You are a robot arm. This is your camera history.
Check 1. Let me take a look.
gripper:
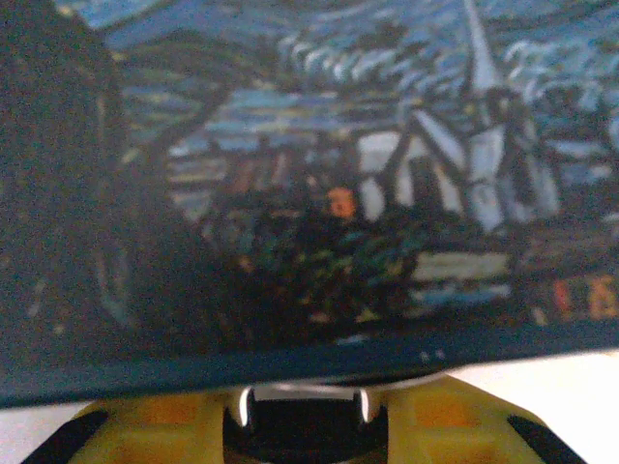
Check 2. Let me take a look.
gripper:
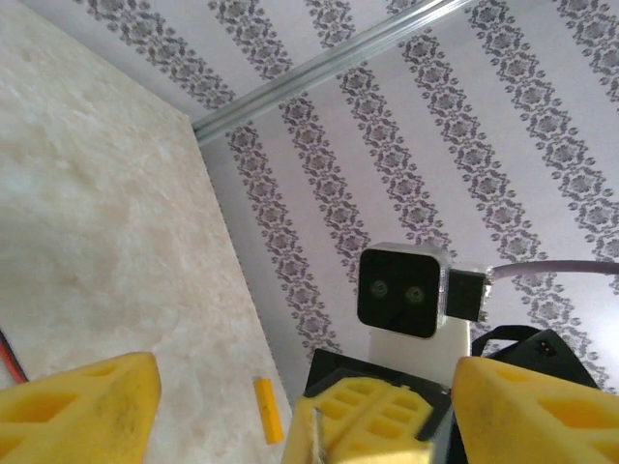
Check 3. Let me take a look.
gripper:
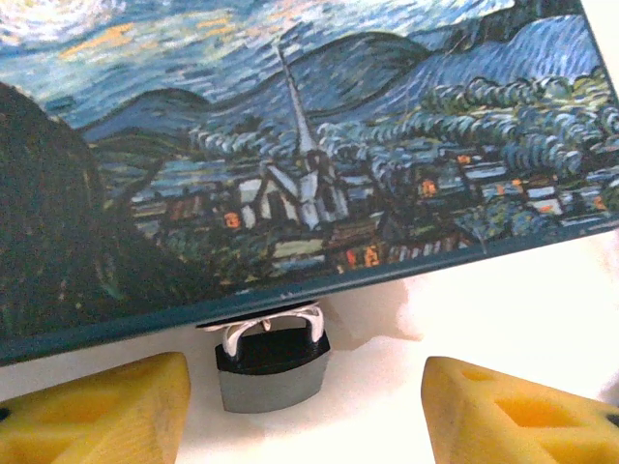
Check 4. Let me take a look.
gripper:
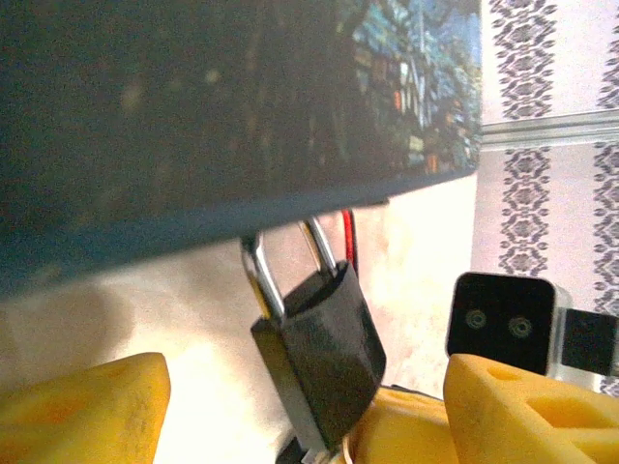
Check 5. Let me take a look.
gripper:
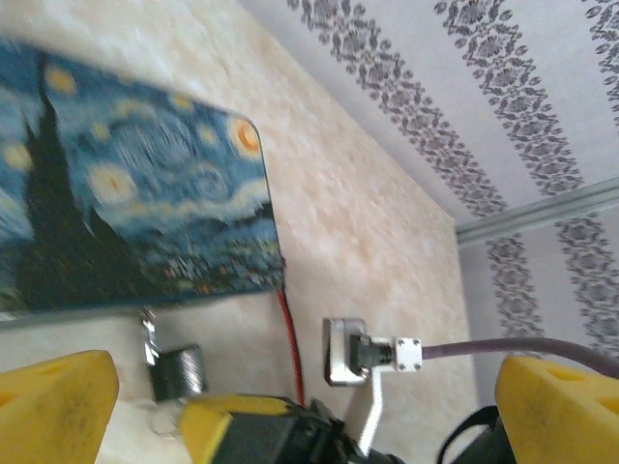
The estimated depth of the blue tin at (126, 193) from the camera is 7.6 inches.
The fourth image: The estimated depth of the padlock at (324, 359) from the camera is 2.9 inches.
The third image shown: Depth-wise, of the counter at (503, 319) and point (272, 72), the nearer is point (272, 72).
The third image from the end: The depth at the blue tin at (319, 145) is 2.6 inches.
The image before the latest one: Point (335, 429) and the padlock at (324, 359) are 0.6 inches apart.
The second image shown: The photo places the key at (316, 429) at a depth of 4.9 inches.
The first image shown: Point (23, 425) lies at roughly 3.8 inches from the camera.
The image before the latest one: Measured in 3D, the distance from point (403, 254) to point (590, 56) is 18.2 inches.
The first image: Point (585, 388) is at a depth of 4.1 inches.
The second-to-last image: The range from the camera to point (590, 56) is 20.5 inches.
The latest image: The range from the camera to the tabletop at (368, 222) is 20.8 inches.
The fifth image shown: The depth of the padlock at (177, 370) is 8.8 inches.
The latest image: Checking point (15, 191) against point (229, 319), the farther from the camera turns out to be point (229, 319).
